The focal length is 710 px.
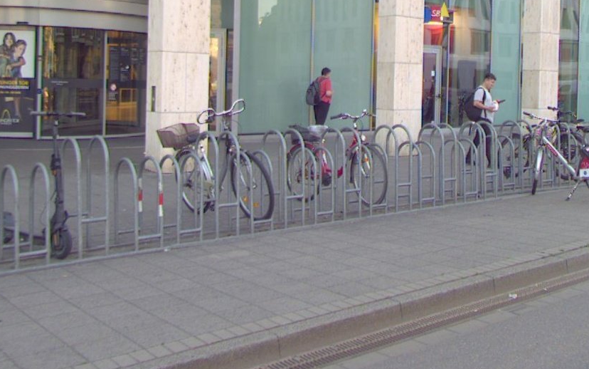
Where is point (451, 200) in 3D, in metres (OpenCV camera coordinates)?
(1.95, 0.19, 8.78)

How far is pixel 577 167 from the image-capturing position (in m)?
9.25

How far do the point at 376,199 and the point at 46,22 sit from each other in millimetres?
10002

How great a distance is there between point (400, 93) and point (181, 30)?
5004 mm

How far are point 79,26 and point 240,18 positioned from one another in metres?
3.67

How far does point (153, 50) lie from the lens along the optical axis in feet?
36.1

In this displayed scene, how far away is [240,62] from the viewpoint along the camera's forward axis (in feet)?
50.7

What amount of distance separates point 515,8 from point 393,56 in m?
9.29

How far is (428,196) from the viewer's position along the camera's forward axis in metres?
8.43

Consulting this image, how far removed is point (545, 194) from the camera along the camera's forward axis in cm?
938

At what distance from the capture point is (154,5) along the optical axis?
10904 millimetres

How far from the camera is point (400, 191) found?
976 centimetres

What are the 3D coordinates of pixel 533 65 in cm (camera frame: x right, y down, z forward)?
(593, -283, 1711)

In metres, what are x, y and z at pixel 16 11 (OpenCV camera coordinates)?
(-5.97, -3.56, 15.05)

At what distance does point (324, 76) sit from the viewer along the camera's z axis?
52.7 ft

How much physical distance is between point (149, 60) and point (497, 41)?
13.3m

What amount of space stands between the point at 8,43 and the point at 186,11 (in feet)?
20.8

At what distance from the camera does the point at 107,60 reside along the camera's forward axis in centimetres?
1619
